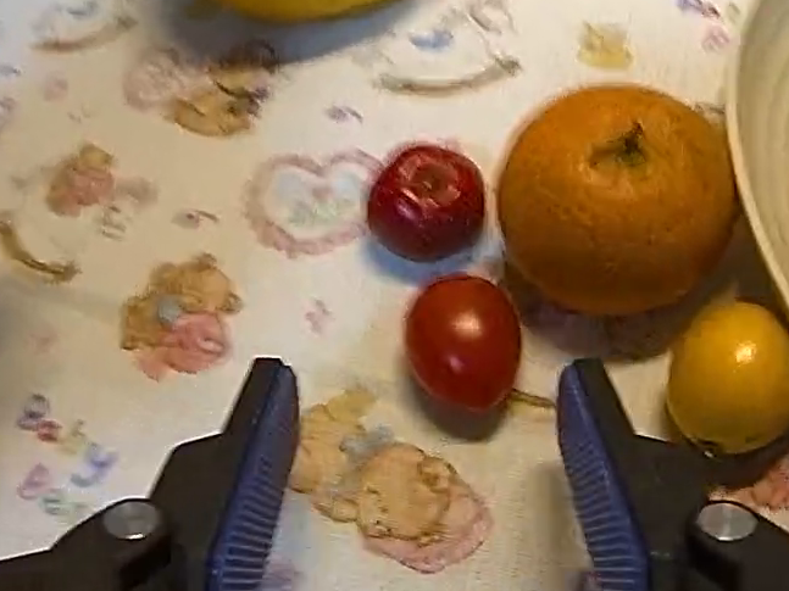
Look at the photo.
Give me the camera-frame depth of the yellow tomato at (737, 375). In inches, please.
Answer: Somewhere near 4.9 inches.
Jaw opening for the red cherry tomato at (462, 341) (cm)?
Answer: 2.3 centimeters
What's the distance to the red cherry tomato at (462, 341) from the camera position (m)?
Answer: It's about 0.141 meters away.
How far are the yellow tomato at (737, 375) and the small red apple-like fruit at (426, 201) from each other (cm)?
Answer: Roughly 7.4 centimeters in a straight line.
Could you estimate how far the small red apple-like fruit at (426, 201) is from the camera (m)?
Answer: It's about 0.161 meters away.
